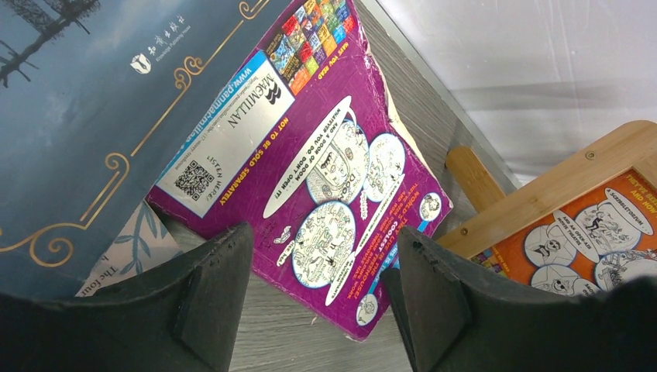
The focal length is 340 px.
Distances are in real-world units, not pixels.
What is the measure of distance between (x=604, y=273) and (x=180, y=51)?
0.33m

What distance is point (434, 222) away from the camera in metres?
0.27

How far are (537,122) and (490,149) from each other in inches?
3.37

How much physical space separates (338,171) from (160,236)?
0.320 ft

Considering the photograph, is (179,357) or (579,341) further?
(179,357)

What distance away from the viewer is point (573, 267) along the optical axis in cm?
27.4

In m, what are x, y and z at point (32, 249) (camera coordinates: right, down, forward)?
(-0.069, 0.014, 0.078)

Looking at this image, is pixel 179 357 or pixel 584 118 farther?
pixel 584 118

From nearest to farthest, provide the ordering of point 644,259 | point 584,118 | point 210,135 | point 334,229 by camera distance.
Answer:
1. point 210,135
2. point 334,229
3. point 644,259
4. point 584,118

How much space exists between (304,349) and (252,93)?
0.18m

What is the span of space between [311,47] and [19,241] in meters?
0.13

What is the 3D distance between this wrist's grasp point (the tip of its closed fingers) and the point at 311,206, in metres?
0.03

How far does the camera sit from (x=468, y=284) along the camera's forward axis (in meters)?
0.08

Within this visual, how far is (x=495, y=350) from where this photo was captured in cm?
6.2

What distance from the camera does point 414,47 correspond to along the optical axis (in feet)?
0.91

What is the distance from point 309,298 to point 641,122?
0.28 m

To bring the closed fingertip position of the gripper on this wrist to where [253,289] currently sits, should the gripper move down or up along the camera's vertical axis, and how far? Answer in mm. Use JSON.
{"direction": "down", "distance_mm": 40}

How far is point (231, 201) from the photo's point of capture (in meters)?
0.14

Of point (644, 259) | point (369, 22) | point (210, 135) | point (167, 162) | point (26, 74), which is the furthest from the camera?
point (644, 259)

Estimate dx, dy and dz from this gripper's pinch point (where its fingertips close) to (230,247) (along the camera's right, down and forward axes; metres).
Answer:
(-0.031, 0.003, -0.034)

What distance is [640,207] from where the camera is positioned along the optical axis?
0.25 metres

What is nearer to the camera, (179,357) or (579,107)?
(179,357)

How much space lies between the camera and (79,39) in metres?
0.08

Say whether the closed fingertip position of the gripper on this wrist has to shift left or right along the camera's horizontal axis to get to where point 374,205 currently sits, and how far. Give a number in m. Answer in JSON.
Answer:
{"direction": "right", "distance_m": 0.032}

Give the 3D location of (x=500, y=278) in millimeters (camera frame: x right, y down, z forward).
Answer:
(43, 22, 83)

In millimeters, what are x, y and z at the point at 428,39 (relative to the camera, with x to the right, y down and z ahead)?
(82, -123, 273)

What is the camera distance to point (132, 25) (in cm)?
9.3
